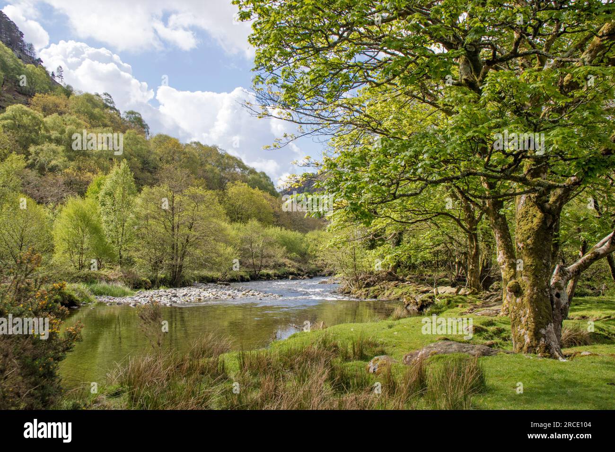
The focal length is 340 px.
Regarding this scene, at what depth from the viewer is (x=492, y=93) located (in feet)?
20.0

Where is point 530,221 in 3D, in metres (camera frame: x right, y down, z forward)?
(5.29, -0.12, 7.98)

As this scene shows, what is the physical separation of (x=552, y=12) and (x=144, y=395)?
32.8 ft

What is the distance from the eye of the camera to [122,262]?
33.2 m

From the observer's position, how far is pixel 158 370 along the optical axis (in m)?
6.46

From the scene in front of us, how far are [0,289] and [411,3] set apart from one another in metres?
9.68

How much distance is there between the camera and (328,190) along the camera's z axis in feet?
22.6

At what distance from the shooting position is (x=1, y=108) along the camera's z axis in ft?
224

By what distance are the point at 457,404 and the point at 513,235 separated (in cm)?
1712

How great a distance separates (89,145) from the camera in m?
45.9

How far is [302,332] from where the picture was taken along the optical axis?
1279 cm

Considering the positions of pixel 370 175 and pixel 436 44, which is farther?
pixel 436 44

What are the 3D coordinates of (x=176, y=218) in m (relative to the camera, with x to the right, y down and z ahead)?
(-12.81, -0.76, 32.78)

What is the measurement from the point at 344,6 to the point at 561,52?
553 cm

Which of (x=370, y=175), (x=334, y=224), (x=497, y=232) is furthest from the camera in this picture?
(x=334, y=224)

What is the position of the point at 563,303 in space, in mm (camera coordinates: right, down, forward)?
(6022, 1833, 7910)

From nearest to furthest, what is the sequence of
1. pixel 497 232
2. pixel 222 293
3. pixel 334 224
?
pixel 497 232, pixel 334 224, pixel 222 293

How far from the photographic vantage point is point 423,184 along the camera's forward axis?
746 centimetres

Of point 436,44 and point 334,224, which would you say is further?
point 334,224

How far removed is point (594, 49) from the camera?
7.07 m

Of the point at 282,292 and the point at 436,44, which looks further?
the point at 282,292

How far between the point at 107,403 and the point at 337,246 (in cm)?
1064

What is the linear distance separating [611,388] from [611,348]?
4.01 m
